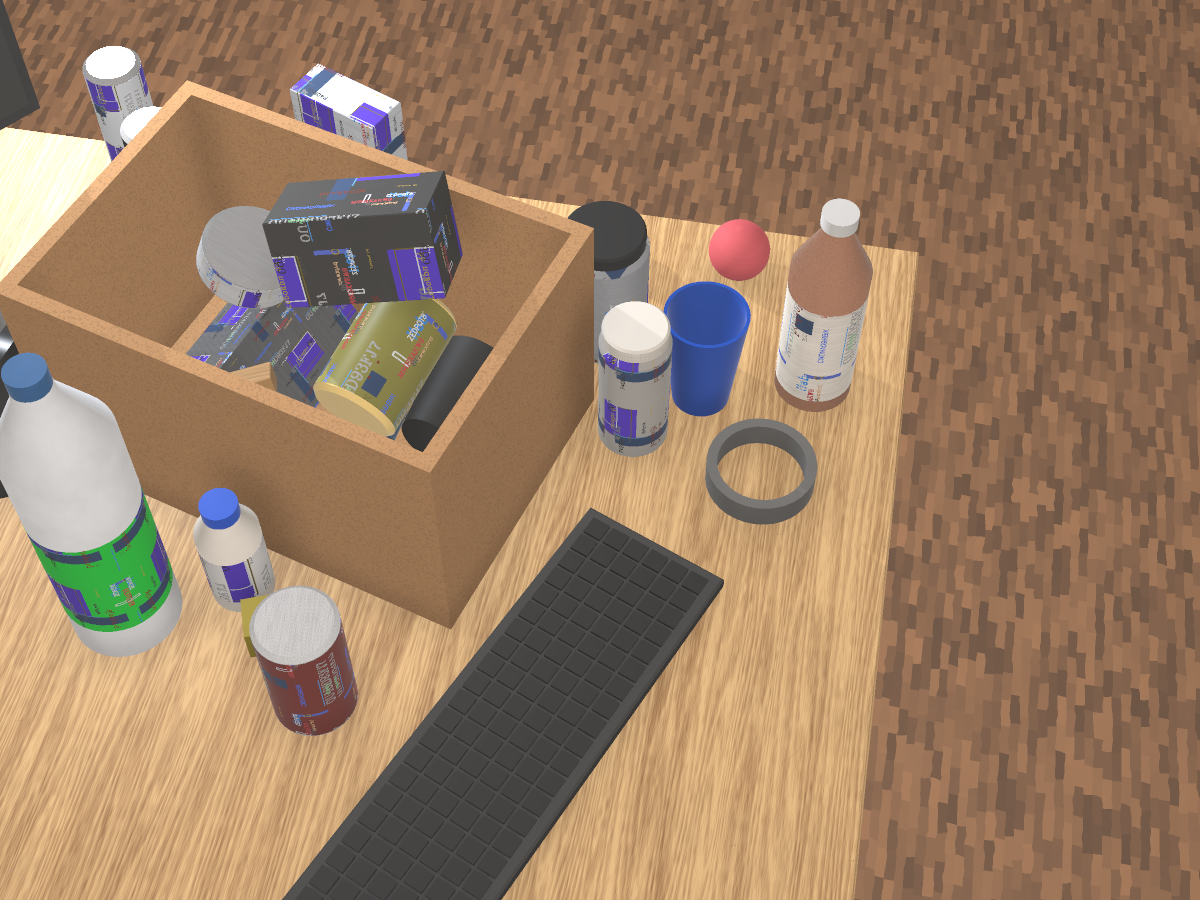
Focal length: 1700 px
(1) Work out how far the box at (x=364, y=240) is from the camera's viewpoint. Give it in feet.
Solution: 4.3
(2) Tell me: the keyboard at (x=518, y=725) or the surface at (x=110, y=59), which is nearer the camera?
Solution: keyboard at (x=518, y=725)
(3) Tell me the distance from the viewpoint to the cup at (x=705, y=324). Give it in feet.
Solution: 4.9
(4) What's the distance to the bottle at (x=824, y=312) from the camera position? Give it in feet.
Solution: 4.6
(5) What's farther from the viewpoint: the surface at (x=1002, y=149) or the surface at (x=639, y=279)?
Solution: surface at (x=1002, y=149)
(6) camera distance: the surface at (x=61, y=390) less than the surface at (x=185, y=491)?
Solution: yes
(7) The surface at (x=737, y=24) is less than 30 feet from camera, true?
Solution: yes
